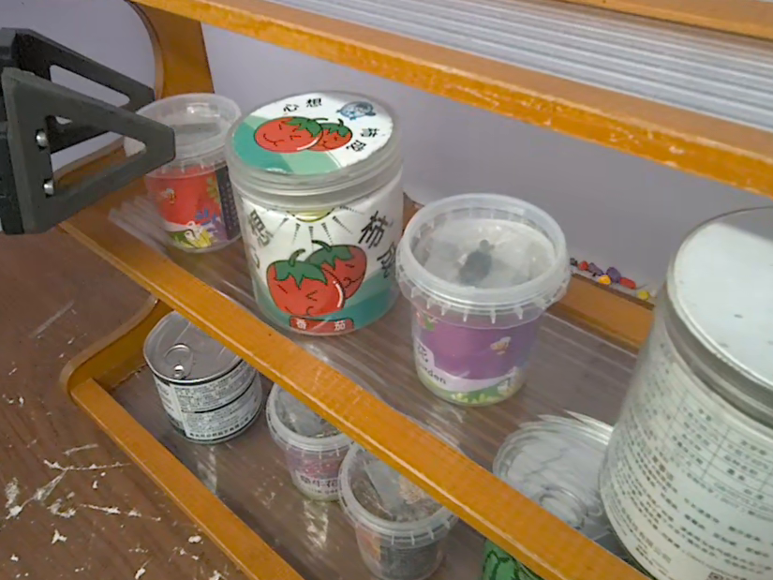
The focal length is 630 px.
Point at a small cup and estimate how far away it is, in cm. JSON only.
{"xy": [398, 517], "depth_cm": 33.5}
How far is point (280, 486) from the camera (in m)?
0.444
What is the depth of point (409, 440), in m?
0.267
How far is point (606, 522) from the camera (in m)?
0.246
